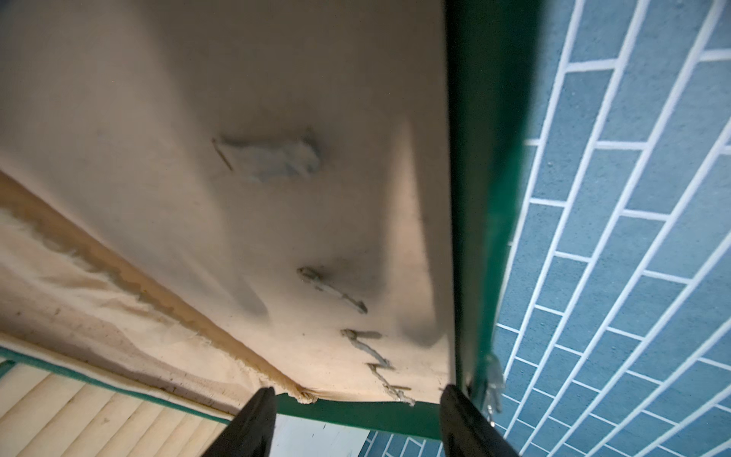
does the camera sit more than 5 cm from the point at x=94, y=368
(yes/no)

yes

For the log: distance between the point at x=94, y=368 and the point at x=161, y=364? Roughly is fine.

approximately 3 cm

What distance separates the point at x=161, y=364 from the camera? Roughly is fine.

approximately 15 cm

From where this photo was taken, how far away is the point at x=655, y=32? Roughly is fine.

approximately 18 cm

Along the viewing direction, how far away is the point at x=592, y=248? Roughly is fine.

approximately 29 cm

